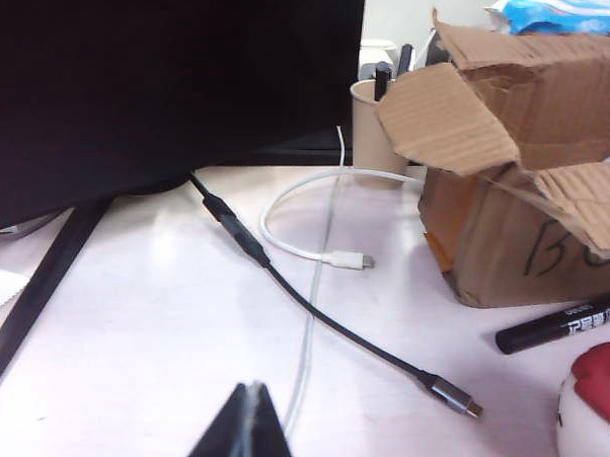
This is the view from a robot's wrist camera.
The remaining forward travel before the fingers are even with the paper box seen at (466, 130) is 17.9 centimetres.
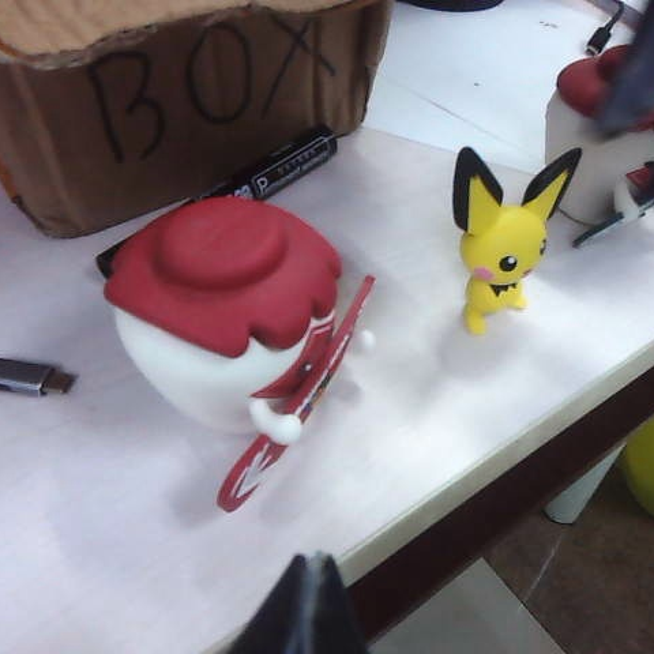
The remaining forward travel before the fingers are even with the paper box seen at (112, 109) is 19.9 centimetres.
